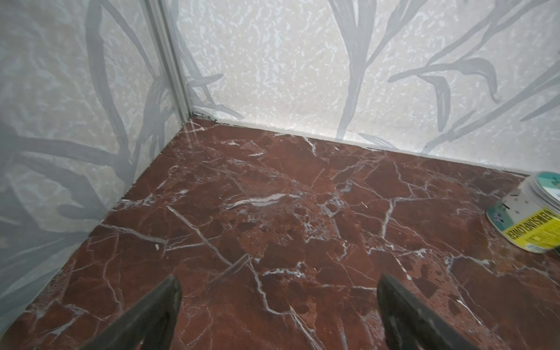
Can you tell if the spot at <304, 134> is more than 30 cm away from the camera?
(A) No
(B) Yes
B
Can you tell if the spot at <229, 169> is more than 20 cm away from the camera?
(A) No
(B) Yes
B
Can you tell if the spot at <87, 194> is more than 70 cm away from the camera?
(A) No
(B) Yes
A
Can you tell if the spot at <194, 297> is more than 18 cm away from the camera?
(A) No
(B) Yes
B
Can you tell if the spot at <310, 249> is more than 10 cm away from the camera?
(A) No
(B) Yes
B
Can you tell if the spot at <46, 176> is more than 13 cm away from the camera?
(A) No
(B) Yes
B
